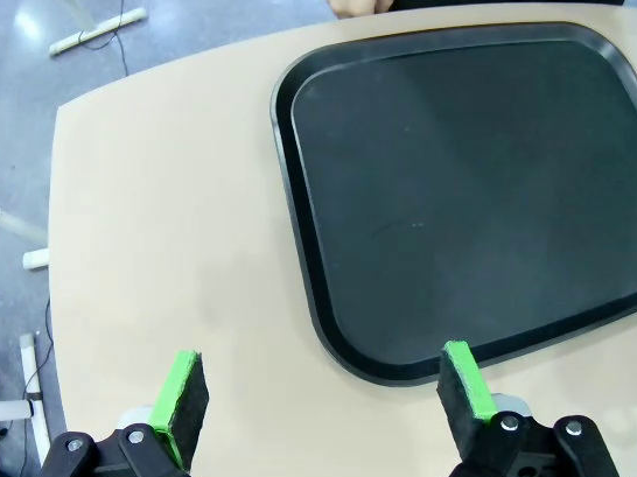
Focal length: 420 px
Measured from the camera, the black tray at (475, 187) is 294 mm away.
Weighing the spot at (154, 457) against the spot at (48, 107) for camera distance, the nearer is the spot at (154, 457).
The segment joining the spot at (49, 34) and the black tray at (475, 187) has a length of 2113 mm.
